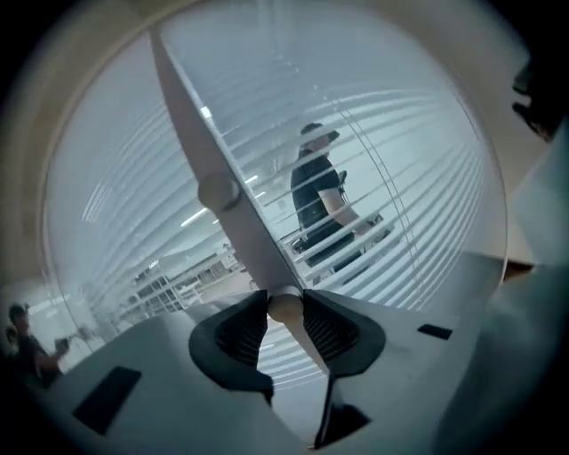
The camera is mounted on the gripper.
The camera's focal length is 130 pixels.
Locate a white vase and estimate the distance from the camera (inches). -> I can't tell, because I don't see any white vase.
small pale round knob visible? (Y/N) -> Y.
